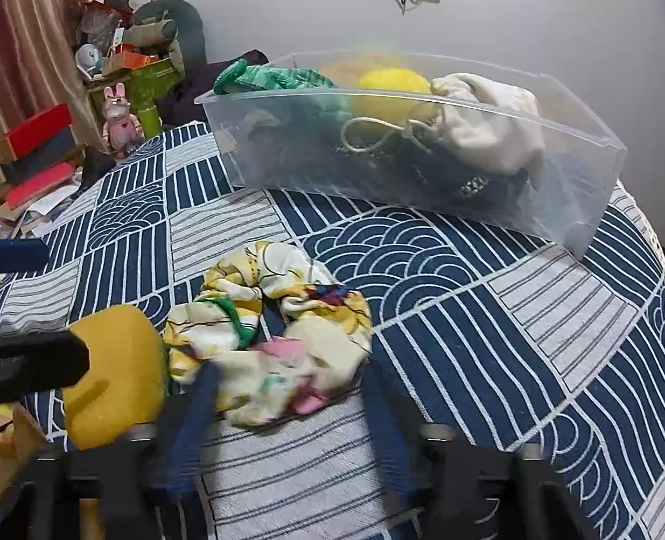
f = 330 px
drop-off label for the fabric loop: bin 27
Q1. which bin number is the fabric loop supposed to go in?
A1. It goes in bin 27.

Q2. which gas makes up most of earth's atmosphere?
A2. Nitrogen

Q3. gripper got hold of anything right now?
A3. It doesn't look like it; the fingers are open near the gathered fabric loop.

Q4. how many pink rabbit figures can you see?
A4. I can see one.

Q5. Is pixel (547, 286) or pixel (281, 230) the nearer one? Tell me briefly.
A5. The nearer one is pixel (547, 286).

Q6. Could you figure out which of the point located at (538, 319) and pixel (313, 14) is farther away? Tell me briefly.
A6. Pixel (313, 14) is farther.

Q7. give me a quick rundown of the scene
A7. A surface covered with a navy and white patterned cloth has a clear plastic box on it, with a yellow round item, green fabric and a white drawstring pouch inside. A multicolored loop of gathered fabric lies in front of the box, with a yellow object to its left. There's clutter in the background on the left, including red boxes and a pink rabbit figure.

